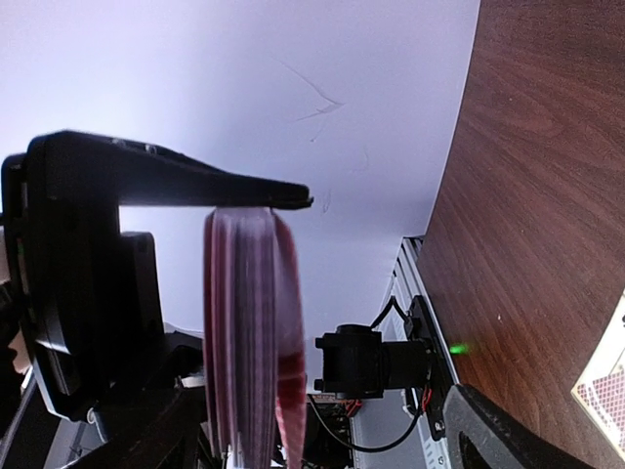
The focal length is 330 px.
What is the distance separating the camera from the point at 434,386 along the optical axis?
35.7 centimetres

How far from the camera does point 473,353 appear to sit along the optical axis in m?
0.302

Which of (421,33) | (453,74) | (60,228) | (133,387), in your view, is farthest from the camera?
(453,74)

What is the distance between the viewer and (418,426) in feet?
1.276

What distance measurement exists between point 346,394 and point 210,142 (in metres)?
0.373

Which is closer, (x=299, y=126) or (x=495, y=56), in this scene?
(x=495, y=56)

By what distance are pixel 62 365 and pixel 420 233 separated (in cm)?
53.6

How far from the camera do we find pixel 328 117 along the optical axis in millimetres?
430

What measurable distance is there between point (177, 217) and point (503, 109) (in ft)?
1.572

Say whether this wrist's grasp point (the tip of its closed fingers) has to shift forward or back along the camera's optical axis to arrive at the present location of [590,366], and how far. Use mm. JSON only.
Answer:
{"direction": "forward", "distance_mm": 42}

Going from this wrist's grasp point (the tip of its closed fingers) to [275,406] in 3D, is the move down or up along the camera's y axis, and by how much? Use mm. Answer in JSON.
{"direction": "up", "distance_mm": 20}

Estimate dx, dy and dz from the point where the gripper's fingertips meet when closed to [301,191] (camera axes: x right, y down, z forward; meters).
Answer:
(-0.006, -0.067, 0.004)

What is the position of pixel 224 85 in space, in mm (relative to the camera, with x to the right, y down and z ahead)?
(-123, -194, 397)

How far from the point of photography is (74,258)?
0.280 ft

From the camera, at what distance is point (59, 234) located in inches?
3.09

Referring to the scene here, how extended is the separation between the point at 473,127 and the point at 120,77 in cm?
46.3

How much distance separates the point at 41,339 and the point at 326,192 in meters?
0.443

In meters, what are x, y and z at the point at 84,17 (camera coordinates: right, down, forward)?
(-0.325, -0.300, 0.314)

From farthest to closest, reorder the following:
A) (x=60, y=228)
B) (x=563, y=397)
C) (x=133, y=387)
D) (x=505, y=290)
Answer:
(x=505, y=290), (x=563, y=397), (x=133, y=387), (x=60, y=228)

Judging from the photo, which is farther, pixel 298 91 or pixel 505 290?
pixel 298 91

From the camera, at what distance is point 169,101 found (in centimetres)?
40.2

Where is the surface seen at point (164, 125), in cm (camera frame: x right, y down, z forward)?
(-21.8, -15.2, 42.2)

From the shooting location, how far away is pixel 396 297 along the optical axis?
1.834ft

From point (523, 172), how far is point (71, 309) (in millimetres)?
310

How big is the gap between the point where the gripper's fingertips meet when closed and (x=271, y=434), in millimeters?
37

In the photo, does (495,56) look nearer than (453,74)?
Yes

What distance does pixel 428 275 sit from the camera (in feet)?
1.457
